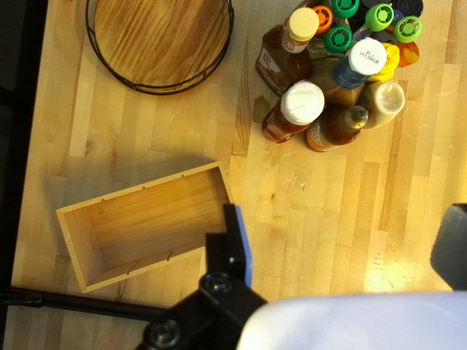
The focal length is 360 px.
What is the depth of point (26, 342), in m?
0.62
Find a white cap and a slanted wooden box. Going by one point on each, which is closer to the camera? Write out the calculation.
White cap: at (303, 98), depth: about 46.5 cm
Slanted wooden box: at (135, 228), depth: about 61.4 cm
Compare the depths: 46.5 < 61.4
Closer: white cap
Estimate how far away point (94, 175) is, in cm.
62.5
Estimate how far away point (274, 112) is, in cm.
51.3
